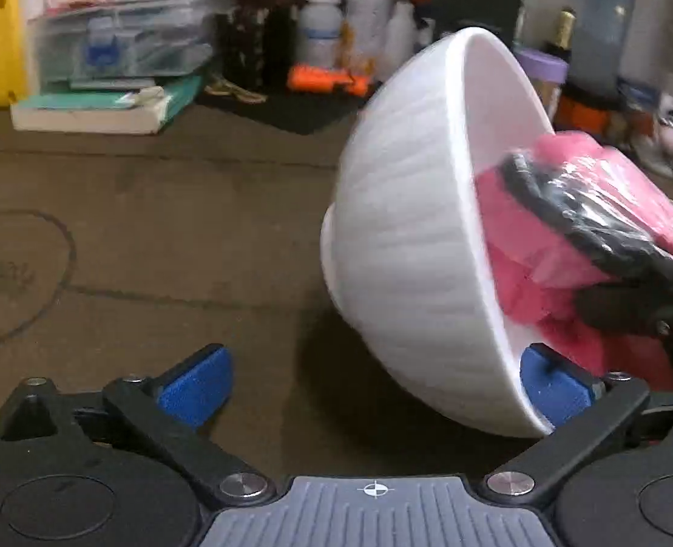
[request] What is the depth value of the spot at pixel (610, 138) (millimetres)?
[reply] roughly 367 mm
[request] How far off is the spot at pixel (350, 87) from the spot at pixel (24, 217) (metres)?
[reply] roughly 0.260 m
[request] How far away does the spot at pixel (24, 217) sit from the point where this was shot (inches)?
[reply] roughly 8.3 in
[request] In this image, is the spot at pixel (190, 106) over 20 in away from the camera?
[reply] no
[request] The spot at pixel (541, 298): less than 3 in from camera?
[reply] no
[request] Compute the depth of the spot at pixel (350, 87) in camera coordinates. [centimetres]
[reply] roughly 34.4 cm
